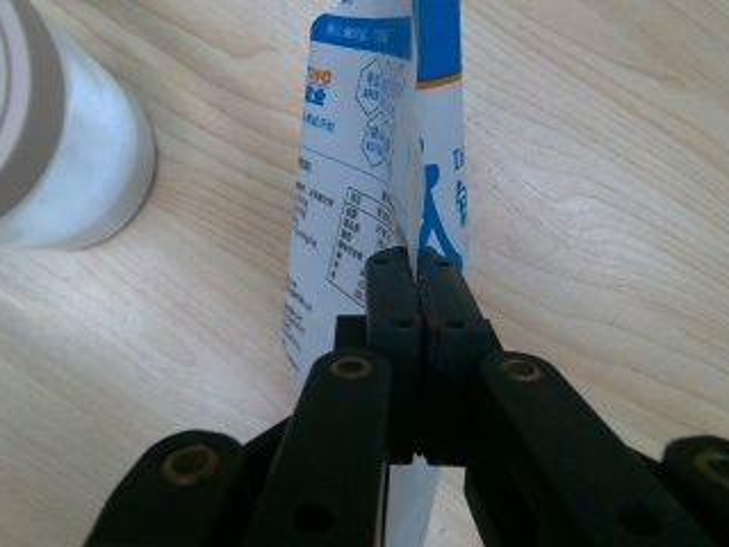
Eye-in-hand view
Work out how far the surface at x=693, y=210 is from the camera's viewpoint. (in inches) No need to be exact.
9 inches
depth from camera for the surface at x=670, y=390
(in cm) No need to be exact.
23 centimeters
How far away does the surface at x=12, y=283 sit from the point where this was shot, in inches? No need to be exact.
8 inches
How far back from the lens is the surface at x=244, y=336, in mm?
215 millimeters
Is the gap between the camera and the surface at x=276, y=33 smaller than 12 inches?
yep
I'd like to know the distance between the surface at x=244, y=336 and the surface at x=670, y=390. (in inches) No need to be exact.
8 inches
